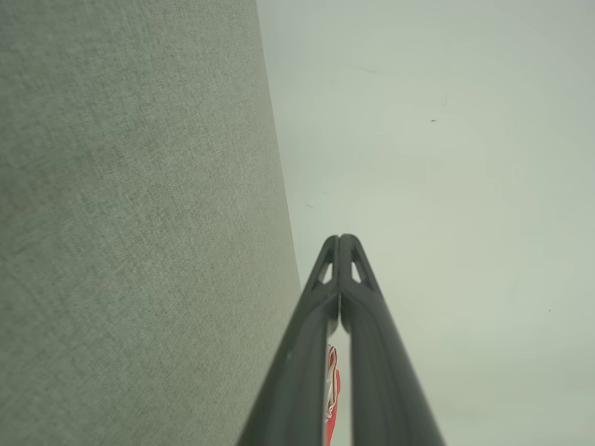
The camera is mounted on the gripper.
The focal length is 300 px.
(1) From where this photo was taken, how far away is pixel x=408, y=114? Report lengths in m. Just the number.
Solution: 0.347
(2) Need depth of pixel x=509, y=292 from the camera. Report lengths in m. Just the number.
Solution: 0.321
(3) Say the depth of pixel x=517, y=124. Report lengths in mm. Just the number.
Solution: 280
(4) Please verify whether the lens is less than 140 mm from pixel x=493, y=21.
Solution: no
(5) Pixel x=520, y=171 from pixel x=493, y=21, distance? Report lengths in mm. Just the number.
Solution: 167
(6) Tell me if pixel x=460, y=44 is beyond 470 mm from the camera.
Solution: no
